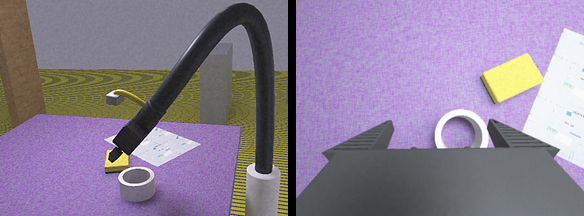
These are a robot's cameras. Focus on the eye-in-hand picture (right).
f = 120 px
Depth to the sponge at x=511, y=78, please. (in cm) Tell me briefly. Along the camera's viewing axis, the sponge at x=511, y=78 is 24.9 cm out.
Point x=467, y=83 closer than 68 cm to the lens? Yes.
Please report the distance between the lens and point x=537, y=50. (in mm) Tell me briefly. The z-distance from the camera to point x=537, y=50 is 283 mm.
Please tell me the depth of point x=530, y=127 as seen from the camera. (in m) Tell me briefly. Point x=530, y=127 sits 0.259 m from the camera.
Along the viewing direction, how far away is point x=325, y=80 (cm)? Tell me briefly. The distance between the lens and point x=325, y=80 is 28.3 cm.
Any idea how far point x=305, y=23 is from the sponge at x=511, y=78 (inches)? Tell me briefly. The distance of point x=305, y=23 from the sponge at x=511, y=78 is about 20.9 in.
